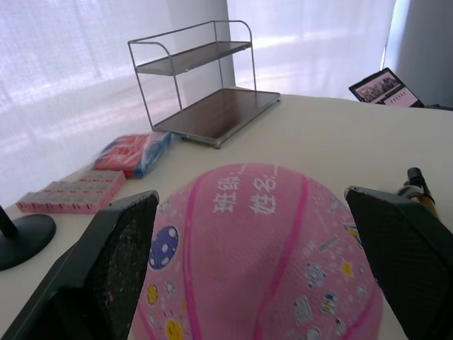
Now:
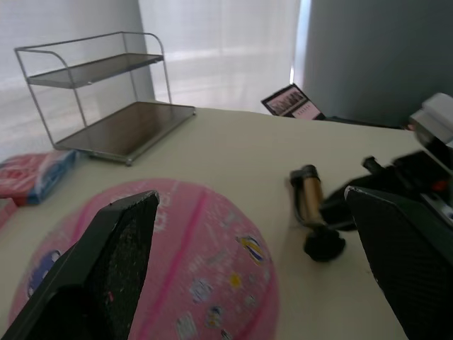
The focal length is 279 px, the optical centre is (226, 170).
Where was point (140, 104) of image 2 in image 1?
[225, 90]
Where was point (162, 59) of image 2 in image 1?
[250, 45]
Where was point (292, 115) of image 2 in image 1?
[384, 102]
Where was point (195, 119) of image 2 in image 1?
[279, 105]
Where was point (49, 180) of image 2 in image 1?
[152, 157]
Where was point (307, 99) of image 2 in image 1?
[403, 85]
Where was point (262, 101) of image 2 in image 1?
[350, 88]
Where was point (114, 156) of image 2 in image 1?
[204, 138]
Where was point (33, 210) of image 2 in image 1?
[138, 182]
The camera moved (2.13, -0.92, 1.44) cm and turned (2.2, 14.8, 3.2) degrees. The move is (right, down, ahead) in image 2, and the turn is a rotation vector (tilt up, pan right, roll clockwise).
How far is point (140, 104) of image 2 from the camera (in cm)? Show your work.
In image 1: (225, 90)
Lens distortion: small
Corrected for the turn = (225, 90) rotated by (-2.2, -14.8, -3.2) degrees = (147, 101)
Disparity in x = 147 − 140 = 7 px, too small to triangulate
Depth by eye ≈ 79.4 cm
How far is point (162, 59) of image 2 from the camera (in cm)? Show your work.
In image 1: (250, 45)
Lens distortion: small
Corrected for the turn = (250, 45) rotated by (-2.2, -14.8, -3.2) degrees = (171, 57)
Disparity in x = 171 − 162 = 9 px, too small to triangulate
Depth by eye ≈ 68.0 cm
